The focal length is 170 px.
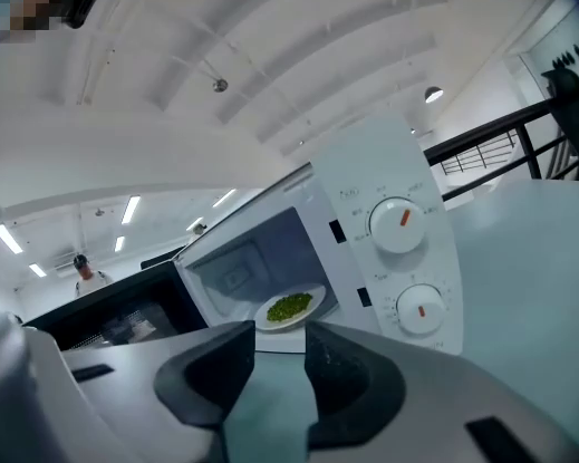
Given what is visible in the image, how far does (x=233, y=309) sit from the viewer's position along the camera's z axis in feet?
1.271

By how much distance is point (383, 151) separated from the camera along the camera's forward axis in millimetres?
106

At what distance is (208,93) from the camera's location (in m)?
2.212

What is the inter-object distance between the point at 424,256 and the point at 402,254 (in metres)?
0.017

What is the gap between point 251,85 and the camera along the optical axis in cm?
247.6

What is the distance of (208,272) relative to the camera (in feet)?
1.193

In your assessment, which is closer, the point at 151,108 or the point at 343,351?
the point at 343,351

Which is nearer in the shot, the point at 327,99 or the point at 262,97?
the point at 262,97

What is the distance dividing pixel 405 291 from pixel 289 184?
0.148m

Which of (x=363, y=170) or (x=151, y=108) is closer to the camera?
(x=363, y=170)

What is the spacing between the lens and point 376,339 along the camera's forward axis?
6.7 centimetres

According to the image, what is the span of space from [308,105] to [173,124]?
2.914 m

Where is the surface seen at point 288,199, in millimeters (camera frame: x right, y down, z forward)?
(-1, -35, 180)

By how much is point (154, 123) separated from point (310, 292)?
10.347 ft

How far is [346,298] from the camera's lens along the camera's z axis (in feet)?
0.587

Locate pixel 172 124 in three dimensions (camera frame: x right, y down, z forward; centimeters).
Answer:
(-189.9, -179.7, 215.0)

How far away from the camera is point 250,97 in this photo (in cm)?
270.1

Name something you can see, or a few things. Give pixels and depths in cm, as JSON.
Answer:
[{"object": "plate", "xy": [291, 308], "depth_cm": 29.7}]
